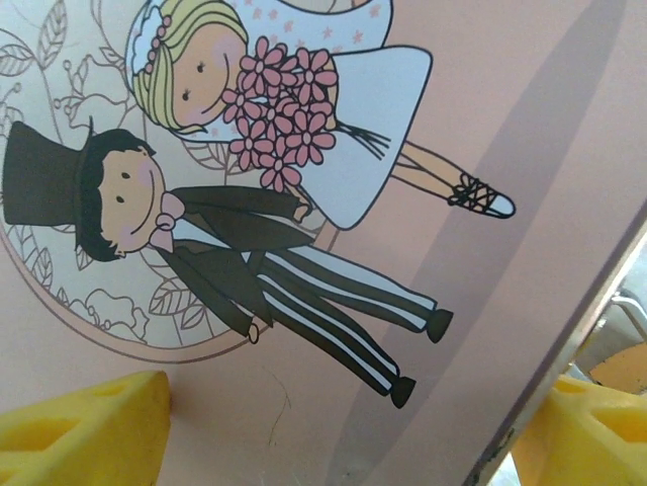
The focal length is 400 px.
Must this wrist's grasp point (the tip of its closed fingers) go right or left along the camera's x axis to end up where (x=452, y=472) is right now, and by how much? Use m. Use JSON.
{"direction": "right", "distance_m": 0.023}

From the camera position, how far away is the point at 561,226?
0.215ft

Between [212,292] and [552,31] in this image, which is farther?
[212,292]

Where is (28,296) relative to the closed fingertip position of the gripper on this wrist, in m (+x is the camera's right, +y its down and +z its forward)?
(-0.080, -0.021, 0.010)

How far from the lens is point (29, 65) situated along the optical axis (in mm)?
97

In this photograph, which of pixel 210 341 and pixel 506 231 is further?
pixel 210 341

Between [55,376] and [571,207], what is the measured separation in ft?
0.405

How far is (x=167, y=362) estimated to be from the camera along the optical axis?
0.092 metres

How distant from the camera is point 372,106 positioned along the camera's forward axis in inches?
2.84

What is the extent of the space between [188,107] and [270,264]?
0.038 m

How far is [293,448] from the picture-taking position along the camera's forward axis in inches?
3.38

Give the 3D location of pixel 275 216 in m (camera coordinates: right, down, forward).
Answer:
(-0.011, -0.006, 0.080)

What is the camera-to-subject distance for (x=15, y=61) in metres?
0.098

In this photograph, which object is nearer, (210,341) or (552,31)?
(552,31)

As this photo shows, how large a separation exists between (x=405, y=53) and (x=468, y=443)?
0.073 metres

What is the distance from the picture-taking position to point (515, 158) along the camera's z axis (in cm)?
6.6

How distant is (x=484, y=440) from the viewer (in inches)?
2.93

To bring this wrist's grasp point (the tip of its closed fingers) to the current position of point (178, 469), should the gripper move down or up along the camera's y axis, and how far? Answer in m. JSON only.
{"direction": "down", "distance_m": 0.019}

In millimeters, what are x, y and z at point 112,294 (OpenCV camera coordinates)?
(-52, 12, 95)

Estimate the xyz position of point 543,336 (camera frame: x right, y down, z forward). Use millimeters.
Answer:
(38, 16, 69)

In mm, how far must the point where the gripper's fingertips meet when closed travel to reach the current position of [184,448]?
38

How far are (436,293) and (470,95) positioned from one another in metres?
0.035

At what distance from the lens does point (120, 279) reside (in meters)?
0.094

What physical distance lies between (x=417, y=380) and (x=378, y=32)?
2.54 inches

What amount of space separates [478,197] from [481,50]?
2.4 centimetres
